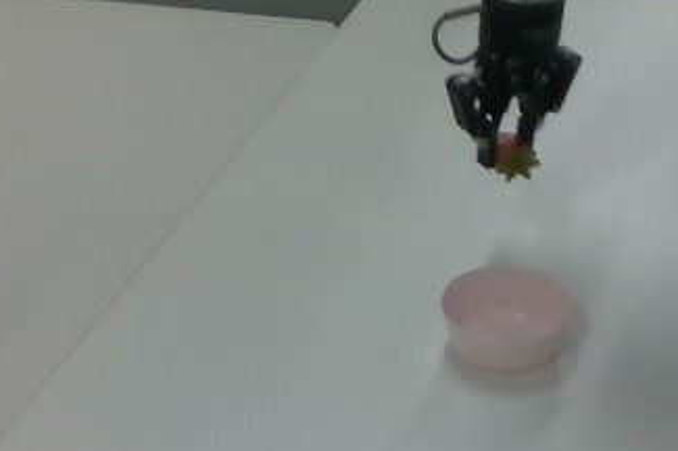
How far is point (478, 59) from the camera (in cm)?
115.1
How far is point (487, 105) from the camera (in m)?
1.180
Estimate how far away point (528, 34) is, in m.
1.110
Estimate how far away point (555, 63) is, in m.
1.187
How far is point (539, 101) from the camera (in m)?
1.186
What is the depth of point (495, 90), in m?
1.161
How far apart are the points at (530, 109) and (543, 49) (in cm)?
8.6
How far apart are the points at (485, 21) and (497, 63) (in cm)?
4.0
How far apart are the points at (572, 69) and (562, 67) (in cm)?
1.1
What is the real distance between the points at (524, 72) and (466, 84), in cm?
6.1
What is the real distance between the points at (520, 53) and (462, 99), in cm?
6.5
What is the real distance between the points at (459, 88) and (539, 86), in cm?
8.4
